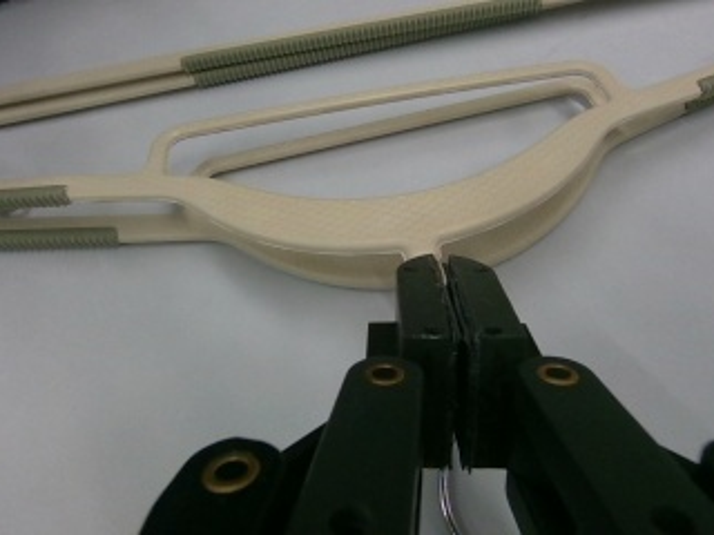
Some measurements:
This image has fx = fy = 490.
Seen from the camera, pixel x=61, y=451 lies further off than pixel x=498, y=315 by about 5 cm.
Pixel x=246, y=183 lies at a distance from pixel x=498, y=315 of about 12 cm.
A straight line from pixel x=166, y=250 to pixel x=90, y=121 would be 8 cm long.
From pixel x=74, y=371 to pixel x=61, y=451 it is 2 cm.
Measured from the camera, pixel x=166, y=250 is 16 cm away.
Pixel x=246, y=183 is at a depth of 17 cm.
The distance between the lens and pixel x=74, y=371 is 14 cm.
Out of pixel x=27, y=284 and pixel x=90, y=121, the one further from the camera is pixel x=90, y=121.
